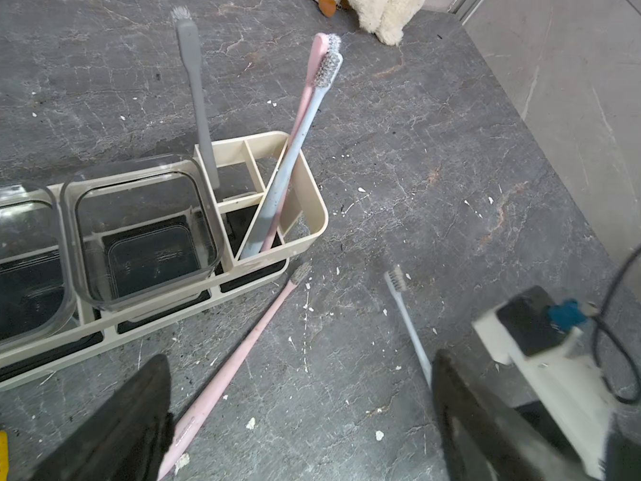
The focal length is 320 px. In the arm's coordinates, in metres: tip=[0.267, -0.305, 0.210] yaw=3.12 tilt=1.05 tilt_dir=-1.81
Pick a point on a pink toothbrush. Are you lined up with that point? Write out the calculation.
Pink toothbrush: at (193, 419)
Going straight down, the gripper lands at: (218, 391)
Gap right in the picture: about -0.017 m
Gap up in the picture: about -0.016 m
Picture right, in the arm's axes = (cos(yaw), sin(yaw)) = (cos(3.12), sin(3.12)) = (-1.000, 0.022)
Picture up, in the arm's axes = (-sin(yaw), cos(yaw)) = (-0.022, -1.000)
Move = gap right * picture right + gap up * picture up = -0.017 * (-1.000, 0.022) + (-0.016) * (-0.022, -1.000) = (0.017, 0.016) m
Target = tip + move = (0.267, -0.305) + (0.017, 0.016) = (0.284, -0.289) m
Length of the move = sqrt(0.017^2 + 0.016^2) = 0.023 m
Lined up (within 0.02 m)? 0.023 >= 0.02, so no
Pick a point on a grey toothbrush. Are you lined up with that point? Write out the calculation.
Grey toothbrush: at (393, 276)
Going straight down, the gripper lands at: (218, 391)
Gap right in the picture: about 0.174 m
Gap up in the picture: about 0.103 m
Picture right, in the arm's axes = (cos(yaw), sin(yaw)) = (cos(3.12), sin(3.12)) = (-1.000, 0.022)
Picture up, in the arm's axes = (-sin(yaw), cos(yaw)) = (-0.022, -1.000)
Move = gap right * picture right + gap up * picture up = 0.174 * (-1.000, 0.022) + 0.103 * (-0.022, -1.000) = (-0.176, -0.099) m
Target = tip + move = (0.267, -0.305) + (-0.176, -0.099) = (0.091, -0.404) m
Length of the move = sqrt((-0.176)^2 + (-0.099)^2) = 0.202 m
Lined up (within 0.02 m)? 0.202 >= 0.02, so no
